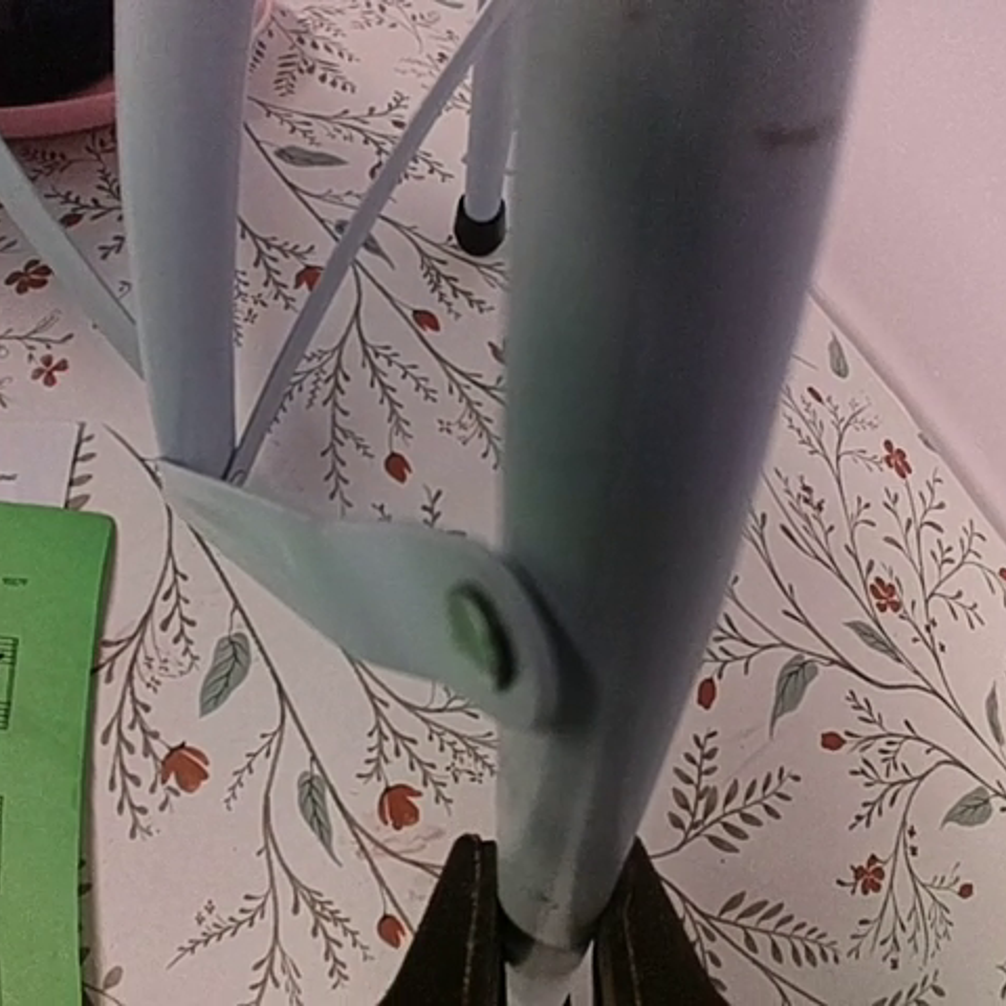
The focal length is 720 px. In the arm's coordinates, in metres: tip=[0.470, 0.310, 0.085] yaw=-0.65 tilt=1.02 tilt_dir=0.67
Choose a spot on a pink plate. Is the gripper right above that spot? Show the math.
Pink plate: pixel (89, 110)
Where the gripper would land: (434, 870)
Gap right in the image ≈ -0.162 m
Gap up in the image ≈ 0.238 m
Image right, in the arm's axes = (cos(yaw), sin(yaw)) = (cos(-0.65), sin(-0.65)) = (0.796, -0.605)
Image up, in the arm's axes = (-sin(yaw), cos(yaw)) = (0.605, 0.796)
Move = gap right × image right + gap up × image up = -0.162 × (0.796, -0.605) + 0.238 × (0.605, 0.796) = (0.015, 0.287) m
Target = tip + move = (0.470, 0.310) + (0.015, 0.287) = (0.485, 0.597) m
Distance to move = √(0.015² + 0.287²) = 0.287 m
Lined up (within 0.02 m)? 0.287 ≥ 0.02, so no
